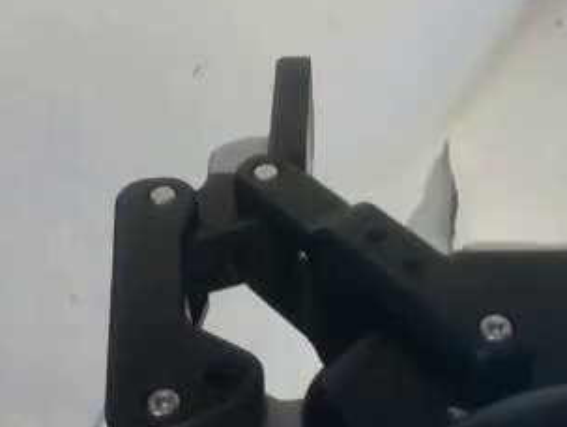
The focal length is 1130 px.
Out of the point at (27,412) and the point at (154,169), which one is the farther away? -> the point at (27,412)
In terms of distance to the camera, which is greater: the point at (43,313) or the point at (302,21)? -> the point at (43,313)
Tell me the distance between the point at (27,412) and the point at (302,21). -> about 16.1 inches
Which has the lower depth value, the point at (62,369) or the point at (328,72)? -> the point at (328,72)
